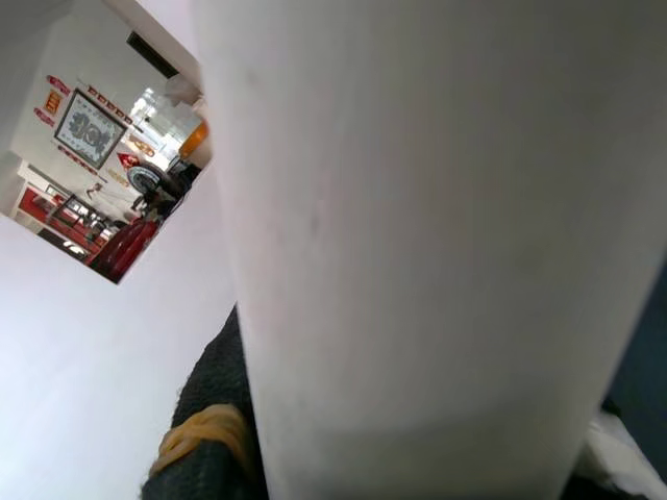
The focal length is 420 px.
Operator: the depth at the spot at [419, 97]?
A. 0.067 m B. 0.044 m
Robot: B
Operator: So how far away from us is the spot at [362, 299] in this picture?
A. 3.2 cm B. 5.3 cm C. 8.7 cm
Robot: B
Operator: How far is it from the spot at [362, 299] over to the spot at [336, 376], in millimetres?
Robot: 13 mm
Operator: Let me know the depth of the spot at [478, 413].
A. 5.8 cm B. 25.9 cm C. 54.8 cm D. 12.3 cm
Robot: A
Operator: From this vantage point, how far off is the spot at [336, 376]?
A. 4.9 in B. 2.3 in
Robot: B
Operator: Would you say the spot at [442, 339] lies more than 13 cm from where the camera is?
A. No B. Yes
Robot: A
